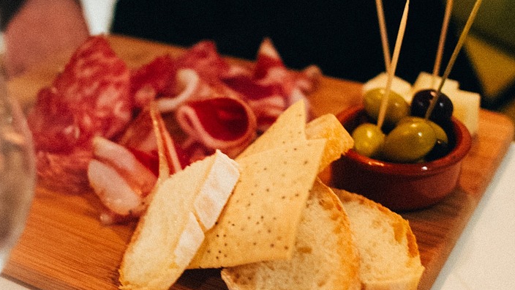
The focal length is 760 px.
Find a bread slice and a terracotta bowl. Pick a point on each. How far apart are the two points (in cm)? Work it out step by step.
Bread slice: pixel (304, 283), depth ≈ 36.2 cm
Terracotta bowl: pixel (399, 175), depth ≈ 40.8 cm
Difference across the image ≈ 7.6 cm
Depth difference = 40.8 - 36.2 = 4.6 cm
Straight-line distance = sqrt(difference across the image^2 + depth difference^2) = sqrt(7.6^2 + 4.6^2) = 8.9 cm
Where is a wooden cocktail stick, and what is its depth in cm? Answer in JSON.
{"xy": [386, 53], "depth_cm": 44.5}
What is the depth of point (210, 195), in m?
0.376
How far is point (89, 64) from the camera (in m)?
0.518
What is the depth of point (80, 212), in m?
0.449
